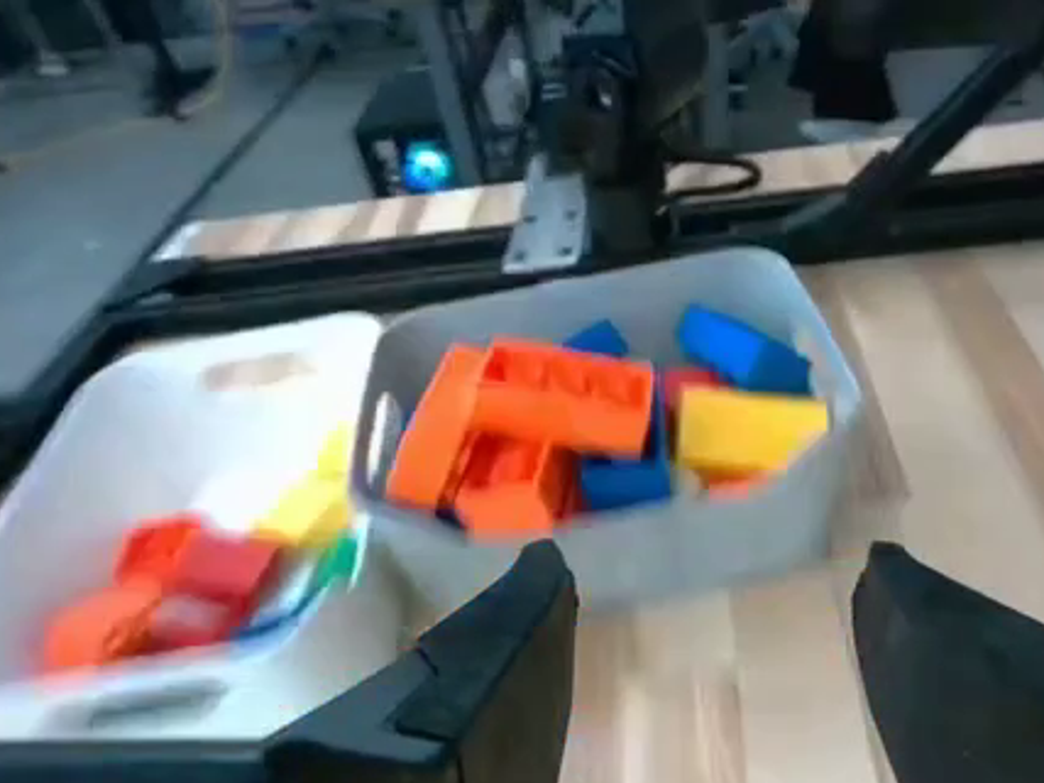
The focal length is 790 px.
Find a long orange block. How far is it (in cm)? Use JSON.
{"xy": [563, 400], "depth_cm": 29.4}
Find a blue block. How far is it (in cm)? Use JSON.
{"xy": [759, 365], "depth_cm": 34.5}
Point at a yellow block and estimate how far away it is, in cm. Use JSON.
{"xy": [314, 512], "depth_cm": 36.4}
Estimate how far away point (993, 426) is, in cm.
39.7
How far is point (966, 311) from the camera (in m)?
0.47
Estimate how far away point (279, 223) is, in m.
0.69
